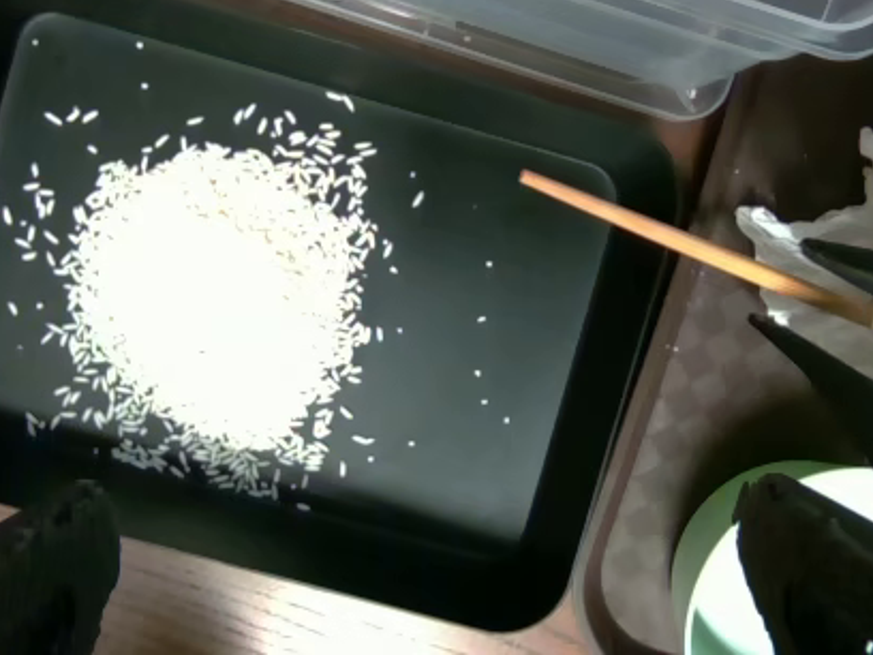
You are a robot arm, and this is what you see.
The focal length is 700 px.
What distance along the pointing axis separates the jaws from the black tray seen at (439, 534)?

Around 13.5 cm to go.

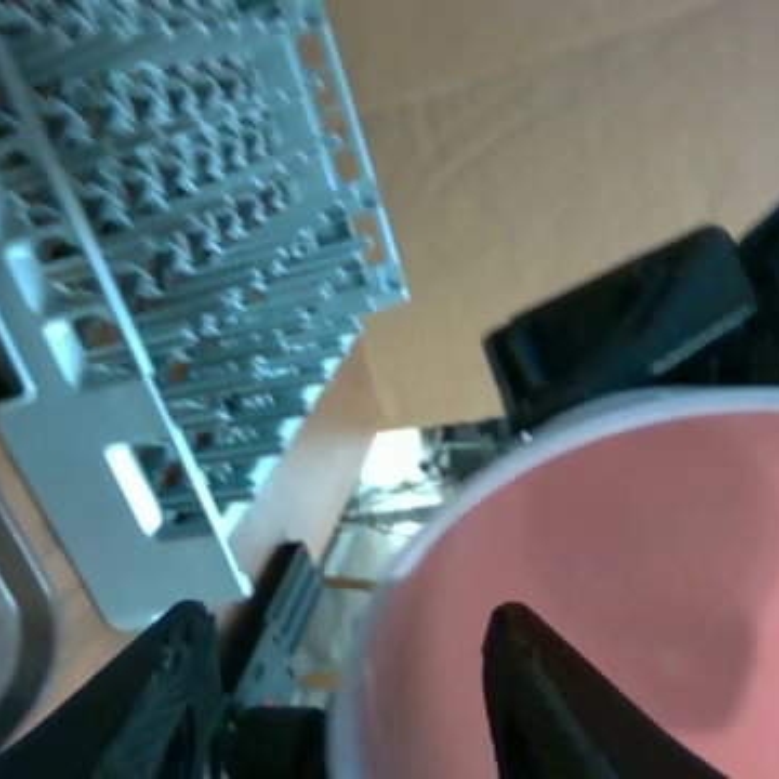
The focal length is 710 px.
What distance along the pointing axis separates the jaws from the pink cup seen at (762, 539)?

Around 2.5 cm to go.

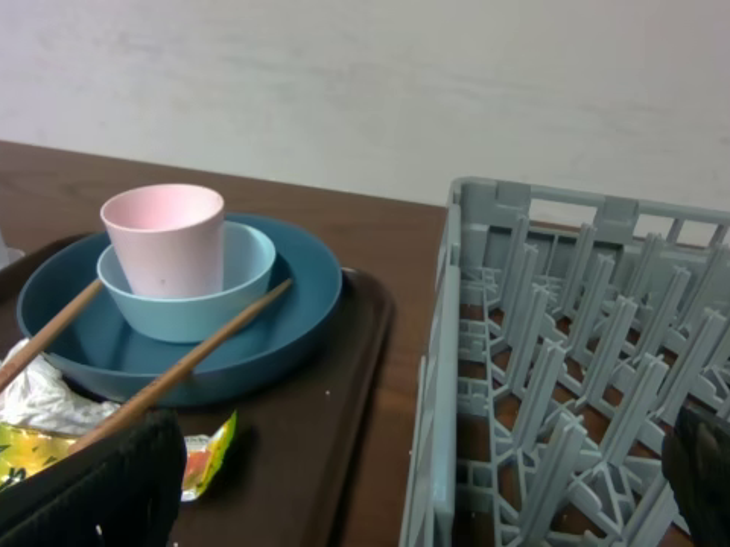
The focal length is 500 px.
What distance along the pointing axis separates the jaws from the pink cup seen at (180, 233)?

Around 21.4 cm to go.

